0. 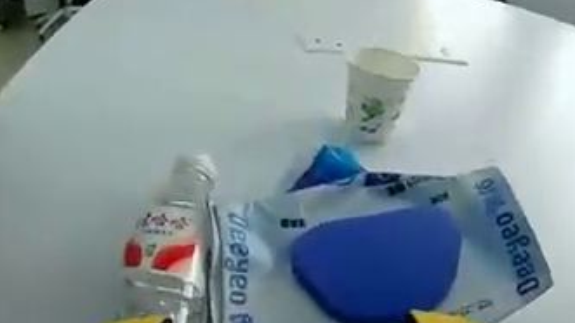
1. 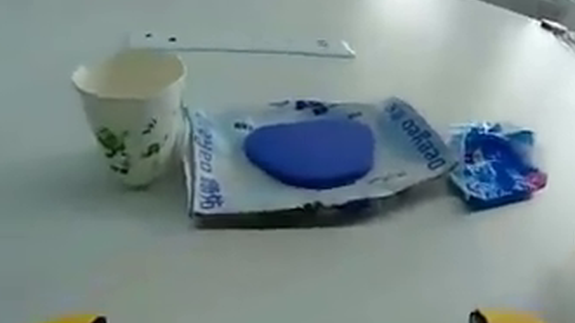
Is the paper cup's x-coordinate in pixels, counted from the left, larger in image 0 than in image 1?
yes
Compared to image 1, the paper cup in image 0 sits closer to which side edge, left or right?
right
